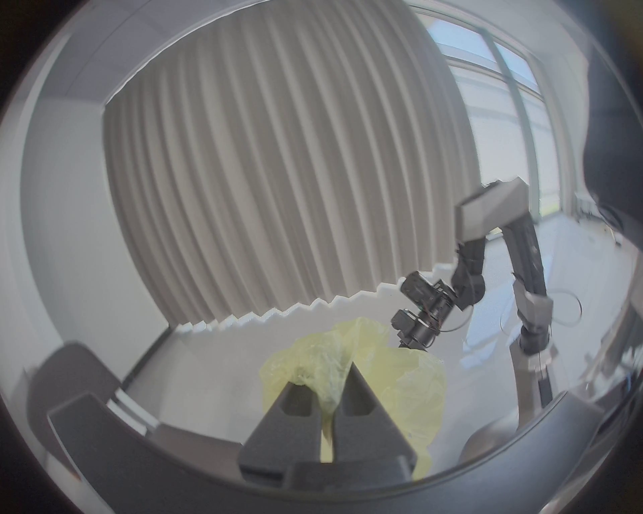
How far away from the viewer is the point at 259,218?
49.11 inches

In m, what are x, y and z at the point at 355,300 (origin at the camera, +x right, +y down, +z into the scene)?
(0.281, 0.349, 1.399)

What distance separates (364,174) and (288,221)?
64.1 cm

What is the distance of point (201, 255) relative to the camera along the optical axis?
1317 millimetres

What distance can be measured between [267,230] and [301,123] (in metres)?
0.796

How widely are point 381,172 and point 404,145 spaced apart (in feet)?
0.969

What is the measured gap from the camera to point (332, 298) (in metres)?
1.461

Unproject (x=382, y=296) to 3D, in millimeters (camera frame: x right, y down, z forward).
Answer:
(493, 311, 1341)

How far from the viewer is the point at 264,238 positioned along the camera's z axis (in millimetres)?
1290

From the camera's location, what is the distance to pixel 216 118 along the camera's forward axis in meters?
0.907

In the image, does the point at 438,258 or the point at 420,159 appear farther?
the point at 438,258

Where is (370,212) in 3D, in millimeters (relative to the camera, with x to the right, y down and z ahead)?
(362, -340, 1234)

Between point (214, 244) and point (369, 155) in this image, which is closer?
point (369, 155)

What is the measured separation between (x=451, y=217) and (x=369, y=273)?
0.833 metres

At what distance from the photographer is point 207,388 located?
833 millimetres

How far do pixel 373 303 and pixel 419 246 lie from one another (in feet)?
2.025

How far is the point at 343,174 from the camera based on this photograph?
1103 mm

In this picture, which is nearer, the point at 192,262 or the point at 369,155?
the point at 369,155

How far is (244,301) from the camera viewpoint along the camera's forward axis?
58.86 inches

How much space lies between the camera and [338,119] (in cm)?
97.2

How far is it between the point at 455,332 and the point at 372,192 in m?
1.063
